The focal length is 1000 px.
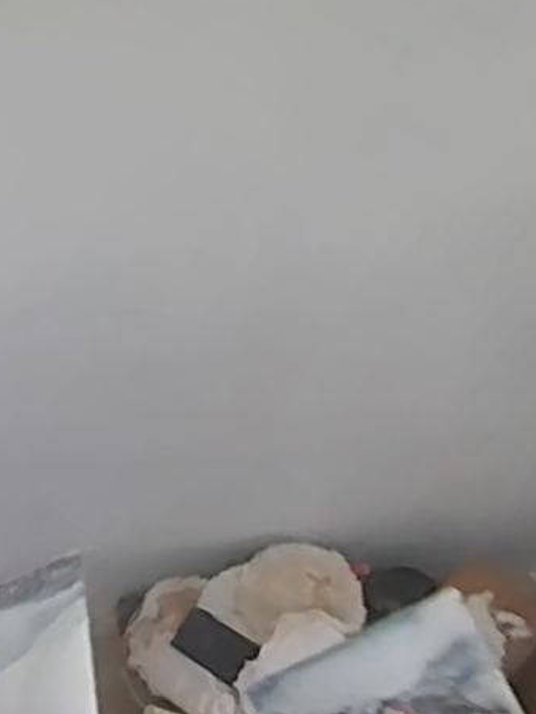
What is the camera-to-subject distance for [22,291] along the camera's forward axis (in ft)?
2.644

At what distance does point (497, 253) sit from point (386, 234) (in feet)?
0.539

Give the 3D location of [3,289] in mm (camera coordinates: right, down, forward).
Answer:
(-212, -54, 793)

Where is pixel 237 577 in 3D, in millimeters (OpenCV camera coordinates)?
(-45, 330, 1471)

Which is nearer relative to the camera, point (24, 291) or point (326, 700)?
point (326, 700)

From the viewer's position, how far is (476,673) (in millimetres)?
520

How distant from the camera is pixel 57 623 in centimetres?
40.2

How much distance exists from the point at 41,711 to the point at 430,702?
0.219m

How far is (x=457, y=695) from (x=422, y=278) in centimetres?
63.9

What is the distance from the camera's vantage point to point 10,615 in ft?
1.357

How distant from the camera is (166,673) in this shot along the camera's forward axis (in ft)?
4.411

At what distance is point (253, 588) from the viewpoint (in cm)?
145.7

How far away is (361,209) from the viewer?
979mm

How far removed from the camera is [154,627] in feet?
4.478

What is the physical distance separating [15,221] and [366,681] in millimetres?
440

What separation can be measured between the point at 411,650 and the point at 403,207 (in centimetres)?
56.6

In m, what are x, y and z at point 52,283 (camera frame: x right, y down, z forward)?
(-0.178, -0.061, 0.821)

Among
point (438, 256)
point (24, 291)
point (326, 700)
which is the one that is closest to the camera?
point (326, 700)

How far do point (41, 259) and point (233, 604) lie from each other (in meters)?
0.810

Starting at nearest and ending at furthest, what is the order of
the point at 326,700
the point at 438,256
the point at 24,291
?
1. the point at 326,700
2. the point at 24,291
3. the point at 438,256

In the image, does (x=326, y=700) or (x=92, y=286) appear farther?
(x=92, y=286)

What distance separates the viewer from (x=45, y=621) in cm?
40.6
